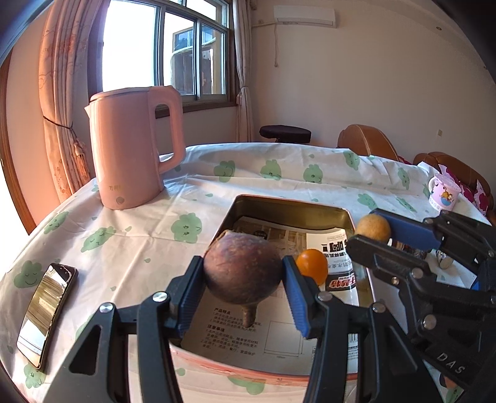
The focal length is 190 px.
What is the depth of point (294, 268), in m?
0.100
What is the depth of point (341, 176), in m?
0.378
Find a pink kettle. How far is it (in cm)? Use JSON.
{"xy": [128, 167], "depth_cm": 27.7}
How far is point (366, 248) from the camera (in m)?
0.088
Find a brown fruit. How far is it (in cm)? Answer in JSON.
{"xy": [241, 265], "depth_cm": 9.6}
